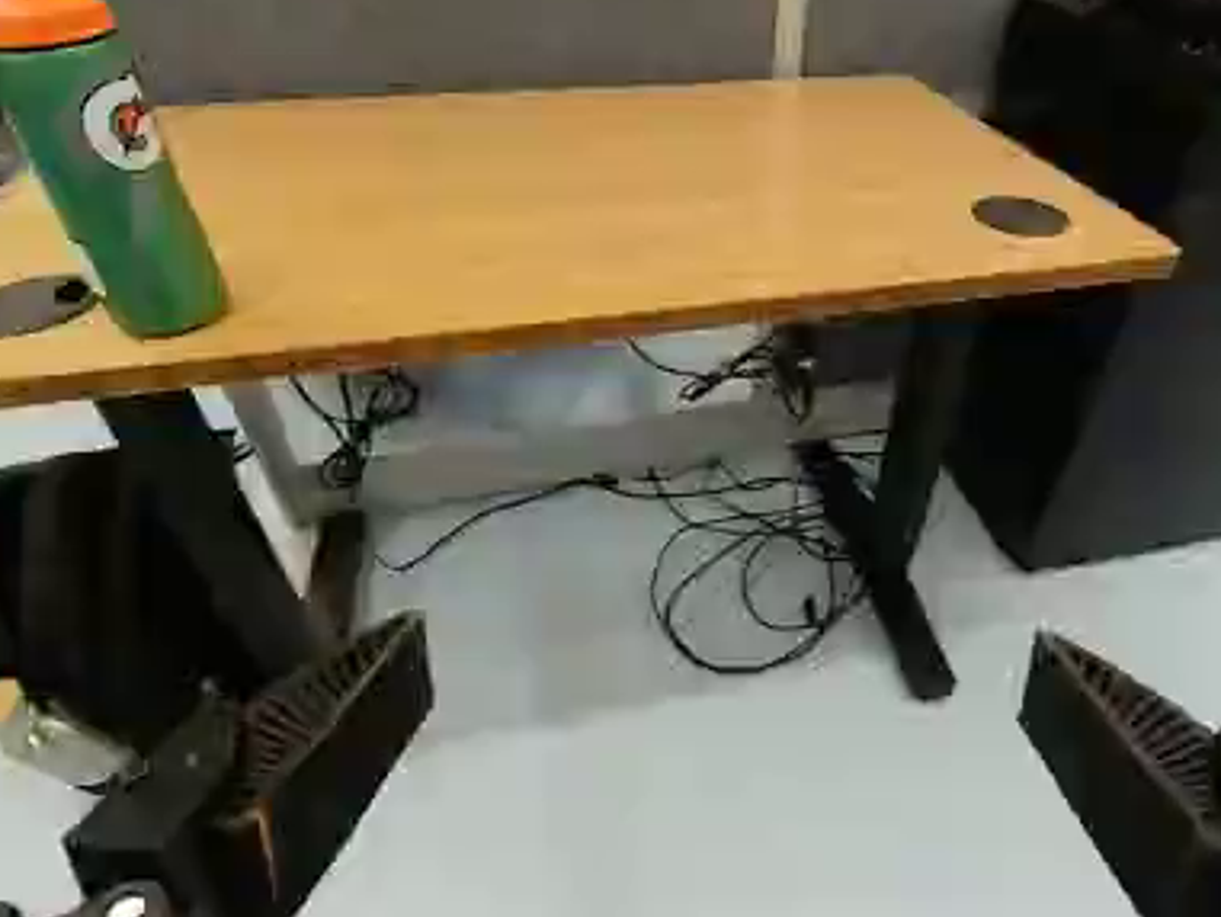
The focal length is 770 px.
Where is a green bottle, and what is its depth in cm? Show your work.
Pixel: (110, 187)
Opposite edges: (42, 183), (154, 122)
Apparent size = √((154 - 42)² + (183 - 122)²) = 128 px
Physical size ≈ 7.0 cm
Depth = focal length × physical size / apparent size = 770 × 7.0 / 128 = 42.1 cm
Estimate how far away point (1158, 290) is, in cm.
91.4
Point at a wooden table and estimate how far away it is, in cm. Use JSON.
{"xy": [597, 219], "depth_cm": 70.2}
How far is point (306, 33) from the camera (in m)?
0.883
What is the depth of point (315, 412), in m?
1.197
